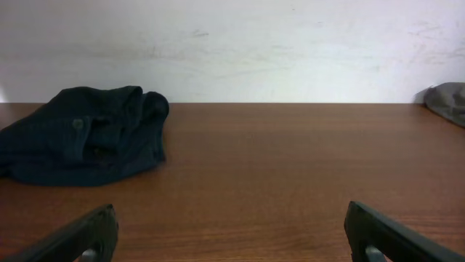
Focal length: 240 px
Q1. In the approach direction, what's the distance between the fingertips and the fabric at x=86, y=142?
1) 0.117 metres
2) 0.513 metres
3) 0.245 metres
4) 0.056 metres
A1. 3

Q2. is the fabric at x=86, y=142 more right than the gripper fingers
1) No
2) Yes
A2. 1

